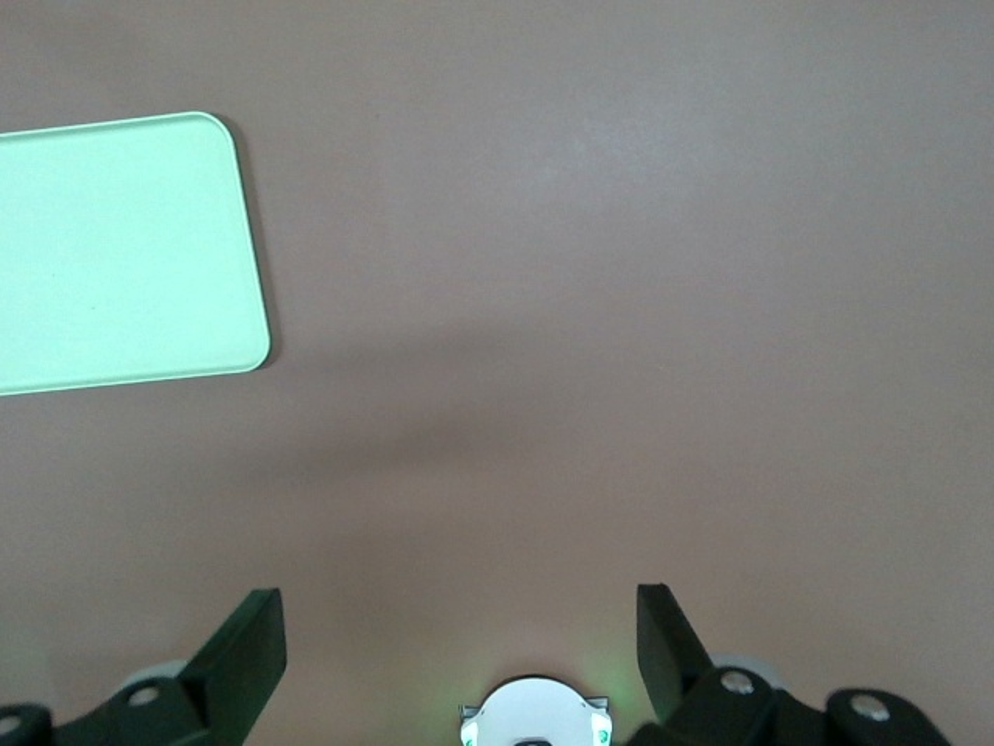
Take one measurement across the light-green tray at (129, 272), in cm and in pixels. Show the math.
True size ~ 26.8 cm
Edges: (111, 123), (136, 381)
Size in pixels = sqrt((136 - 111)**2 + (381 - 123)**2) = 259 px
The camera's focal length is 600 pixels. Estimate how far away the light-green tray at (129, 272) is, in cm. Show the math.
Depth = focal length * true size / size in pixels = 600 * 26.8 / 259 = 62.1 cm
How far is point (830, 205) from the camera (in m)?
0.596
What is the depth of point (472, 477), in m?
0.676
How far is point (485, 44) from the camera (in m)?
0.574
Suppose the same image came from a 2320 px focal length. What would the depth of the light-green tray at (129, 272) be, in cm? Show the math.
Depth = focal length * true size / size in pixels = 2320 * 26.8 / 259 = 240.1 cm
